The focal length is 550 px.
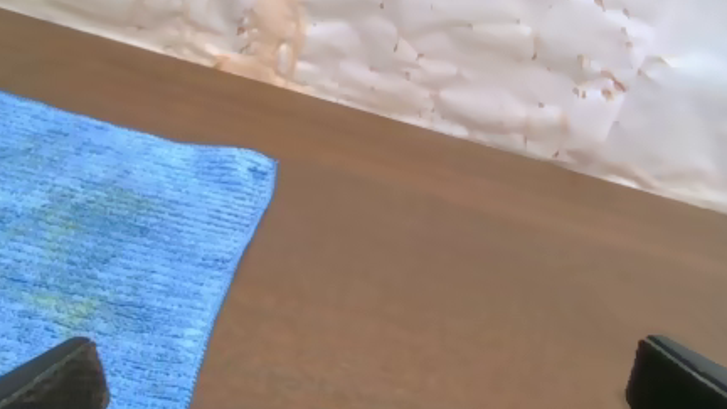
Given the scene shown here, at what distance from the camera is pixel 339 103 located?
1.994 ft

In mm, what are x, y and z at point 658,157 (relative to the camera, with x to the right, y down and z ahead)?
(338, -55, 626)

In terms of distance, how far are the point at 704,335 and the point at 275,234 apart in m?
0.342

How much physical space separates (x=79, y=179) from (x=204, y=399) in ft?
0.638

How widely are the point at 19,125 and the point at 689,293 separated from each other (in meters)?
0.565

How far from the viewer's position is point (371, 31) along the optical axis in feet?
1.877

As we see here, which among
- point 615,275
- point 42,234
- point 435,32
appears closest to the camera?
point 42,234

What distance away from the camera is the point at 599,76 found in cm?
58.2

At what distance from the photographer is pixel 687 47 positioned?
0.564m

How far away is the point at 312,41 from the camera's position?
581 mm

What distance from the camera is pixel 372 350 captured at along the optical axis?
1.082 ft

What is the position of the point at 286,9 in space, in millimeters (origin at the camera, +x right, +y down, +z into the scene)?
(-81, -207, 566)

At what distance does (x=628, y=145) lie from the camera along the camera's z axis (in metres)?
0.620

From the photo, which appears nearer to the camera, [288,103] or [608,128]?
[288,103]

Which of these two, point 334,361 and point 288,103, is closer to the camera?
point 334,361

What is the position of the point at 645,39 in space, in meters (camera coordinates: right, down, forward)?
(0.294, -0.172, 0.561)

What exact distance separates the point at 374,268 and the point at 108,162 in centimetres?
21.1

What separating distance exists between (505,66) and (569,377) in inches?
13.53

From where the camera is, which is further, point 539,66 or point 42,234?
point 539,66

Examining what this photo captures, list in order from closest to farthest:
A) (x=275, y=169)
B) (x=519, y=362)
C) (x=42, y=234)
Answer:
1. (x=42, y=234)
2. (x=519, y=362)
3. (x=275, y=169)

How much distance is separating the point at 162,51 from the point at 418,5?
11.27 inches

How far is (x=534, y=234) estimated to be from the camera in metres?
0.492

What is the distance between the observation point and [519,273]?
17.17 inches
